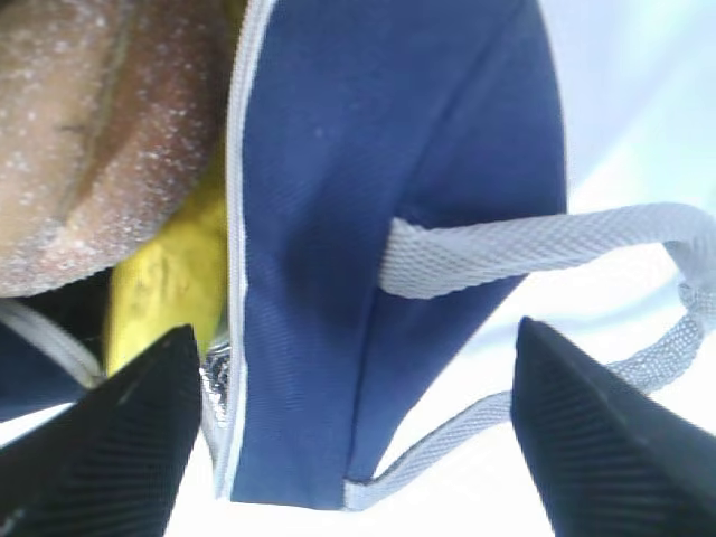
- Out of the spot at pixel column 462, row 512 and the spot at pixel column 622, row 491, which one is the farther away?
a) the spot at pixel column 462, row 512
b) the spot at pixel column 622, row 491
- a
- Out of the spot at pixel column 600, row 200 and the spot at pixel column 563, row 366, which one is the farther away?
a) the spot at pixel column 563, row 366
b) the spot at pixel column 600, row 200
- b
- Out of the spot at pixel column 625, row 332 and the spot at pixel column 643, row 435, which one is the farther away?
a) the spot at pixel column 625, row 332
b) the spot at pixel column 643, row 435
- a
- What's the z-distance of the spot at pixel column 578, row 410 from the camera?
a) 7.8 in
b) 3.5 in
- b
